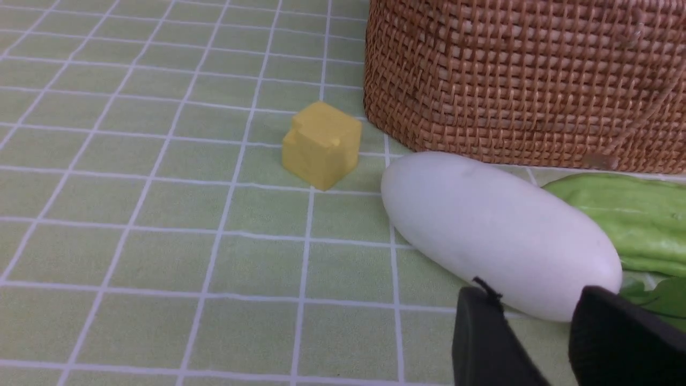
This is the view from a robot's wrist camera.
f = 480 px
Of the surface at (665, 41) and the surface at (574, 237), the surface at (665, 41) is higher.
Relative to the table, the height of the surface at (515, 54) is 78 mm.
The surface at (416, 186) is 44 mm above the table.
